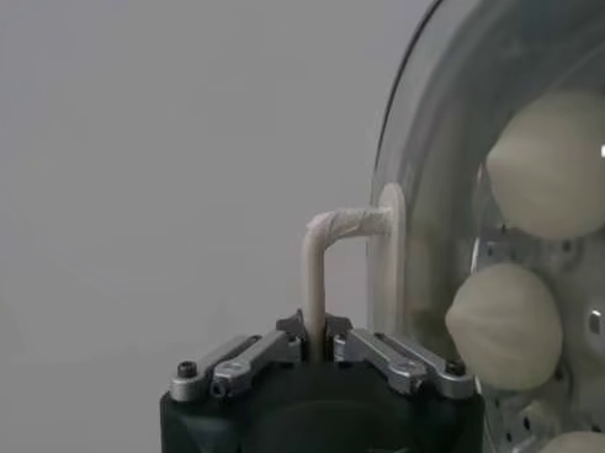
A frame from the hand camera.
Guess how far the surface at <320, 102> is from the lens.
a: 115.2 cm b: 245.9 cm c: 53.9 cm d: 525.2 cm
c
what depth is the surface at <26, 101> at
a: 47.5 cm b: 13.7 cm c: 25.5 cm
a
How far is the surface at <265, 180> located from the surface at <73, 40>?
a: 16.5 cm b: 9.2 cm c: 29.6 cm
c
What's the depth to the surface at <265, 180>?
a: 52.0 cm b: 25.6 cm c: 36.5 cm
a
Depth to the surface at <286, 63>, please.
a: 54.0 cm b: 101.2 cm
a
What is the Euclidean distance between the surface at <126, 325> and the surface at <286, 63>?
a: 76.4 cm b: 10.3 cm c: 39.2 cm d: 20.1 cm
c
